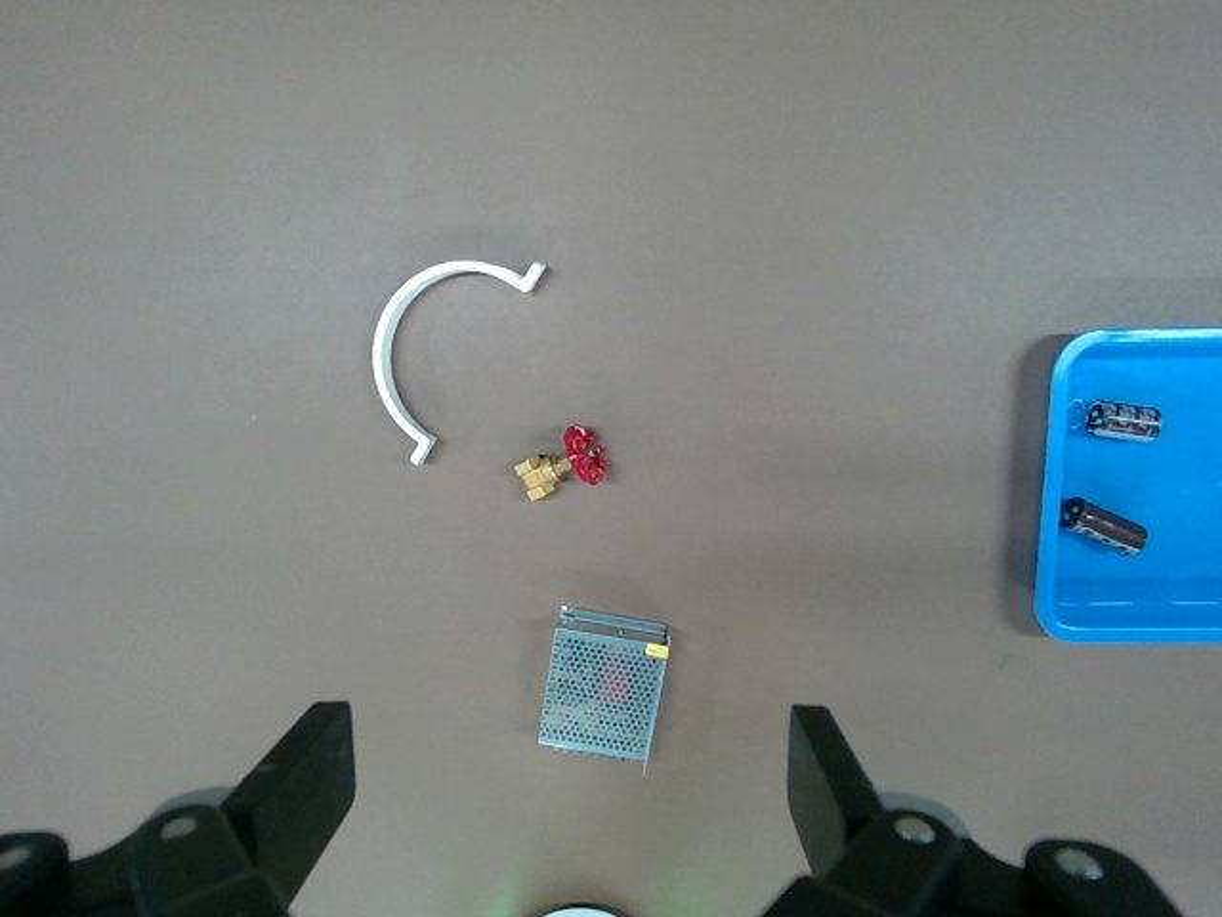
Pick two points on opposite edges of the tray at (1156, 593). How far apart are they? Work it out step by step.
Real size ≈ 26.1 cm
Opposite edges: (1128, 331), (1128, 640)
Apparent size = 640 - 331 = 309 px
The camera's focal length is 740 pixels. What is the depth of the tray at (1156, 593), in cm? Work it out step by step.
Depth = focal length · real size / apparent size = 740 · 26.1 / 309 = 62.5 cm
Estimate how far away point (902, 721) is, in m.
0.674
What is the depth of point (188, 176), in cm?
62.2
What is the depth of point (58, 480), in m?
0.667
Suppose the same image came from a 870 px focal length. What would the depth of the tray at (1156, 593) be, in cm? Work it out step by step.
Depth = focal length · real size / apparent size = 870 · 26.1 / 309 = 73.5 cm
